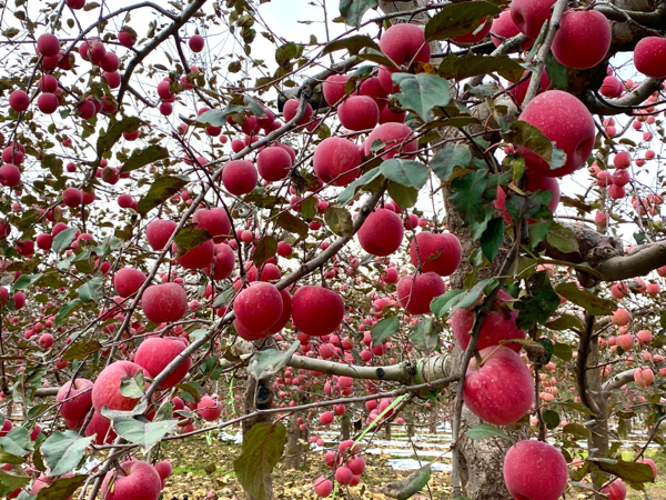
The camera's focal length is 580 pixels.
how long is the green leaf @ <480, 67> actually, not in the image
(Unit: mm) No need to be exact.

Taking its longest dimension, the green leaf @ <480, 67> measures about 84 mm.

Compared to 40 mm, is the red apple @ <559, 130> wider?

yes

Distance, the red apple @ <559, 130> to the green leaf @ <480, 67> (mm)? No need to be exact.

Measured point to point, the red apple @ <559, 130> and the green leaf @ <480, 67> are 110 mm apart.

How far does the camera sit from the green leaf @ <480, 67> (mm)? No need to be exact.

The estimated depth of the green leaf @ <480, 67> from the camera is 581 mm.

